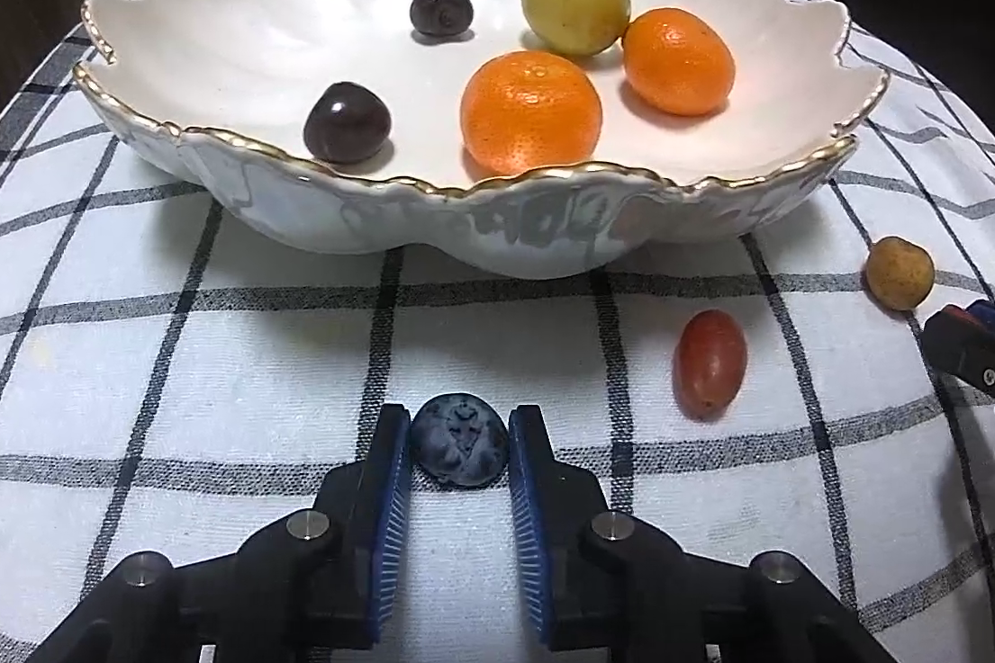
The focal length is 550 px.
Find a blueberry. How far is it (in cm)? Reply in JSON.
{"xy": [460, 451], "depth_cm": 11.6}
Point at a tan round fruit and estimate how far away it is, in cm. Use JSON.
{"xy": [899, 273], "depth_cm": 14.2}
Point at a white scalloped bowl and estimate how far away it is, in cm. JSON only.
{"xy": [375, 228], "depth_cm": 10.9}
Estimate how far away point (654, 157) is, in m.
0.189
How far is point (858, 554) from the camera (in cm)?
10.2
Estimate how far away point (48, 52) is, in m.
0.642
